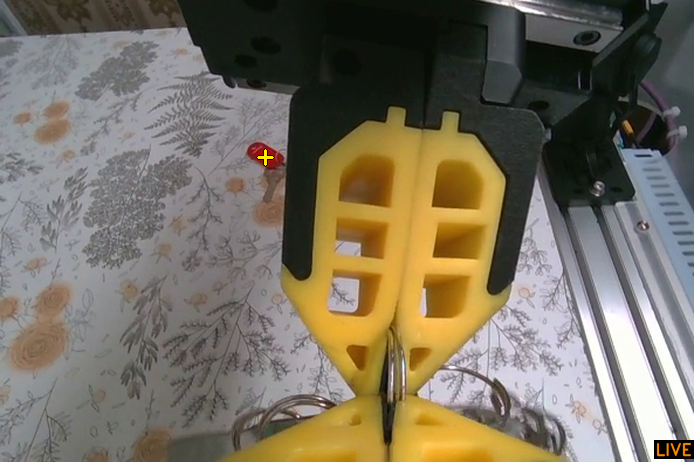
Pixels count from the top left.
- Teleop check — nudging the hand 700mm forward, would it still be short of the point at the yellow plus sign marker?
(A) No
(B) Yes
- A
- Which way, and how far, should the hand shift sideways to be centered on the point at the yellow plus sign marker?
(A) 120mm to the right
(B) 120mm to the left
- B
